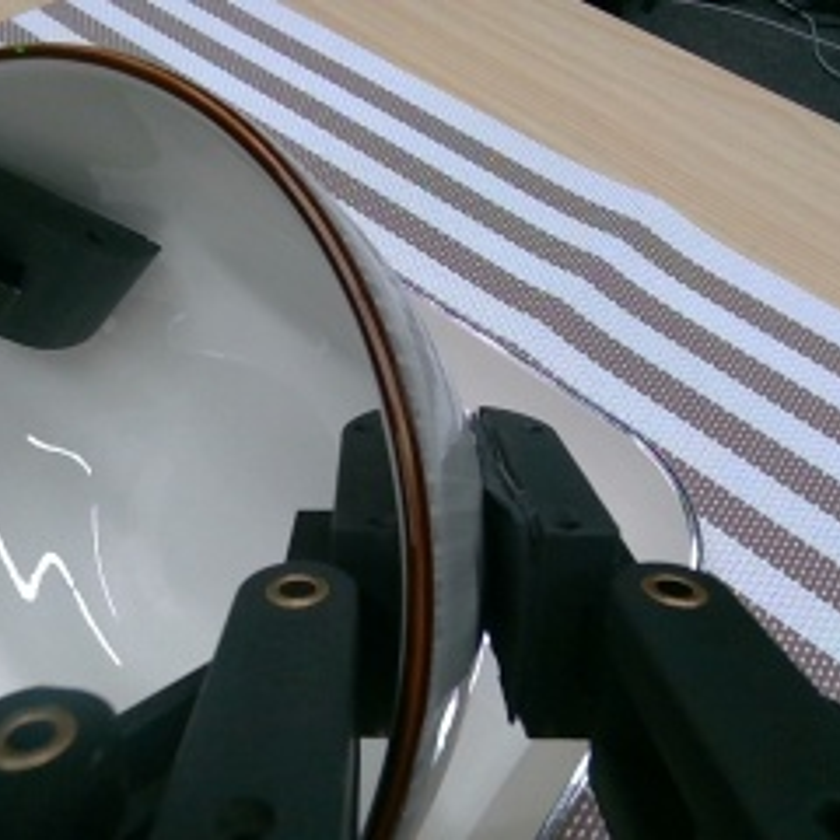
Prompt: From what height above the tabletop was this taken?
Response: 153mm

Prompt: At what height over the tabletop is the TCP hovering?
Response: 59mm

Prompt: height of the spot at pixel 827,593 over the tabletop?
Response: 0mm

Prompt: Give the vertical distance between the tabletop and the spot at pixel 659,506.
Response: 16mm

